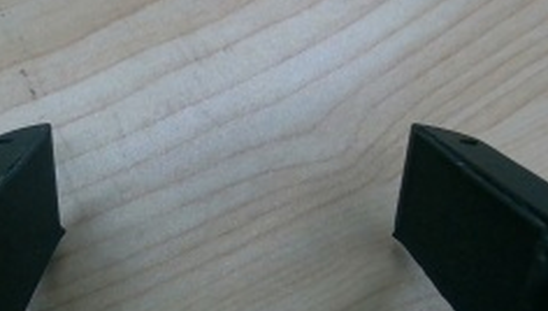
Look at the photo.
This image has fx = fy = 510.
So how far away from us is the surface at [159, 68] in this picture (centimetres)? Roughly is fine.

12 cm

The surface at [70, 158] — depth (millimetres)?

108 mm

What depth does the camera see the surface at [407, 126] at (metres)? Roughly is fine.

0.13 m

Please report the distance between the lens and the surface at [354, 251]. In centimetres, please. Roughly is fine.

11 cm

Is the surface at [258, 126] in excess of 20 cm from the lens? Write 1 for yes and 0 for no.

0

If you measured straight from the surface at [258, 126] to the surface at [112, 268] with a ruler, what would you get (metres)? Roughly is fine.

0.05 m

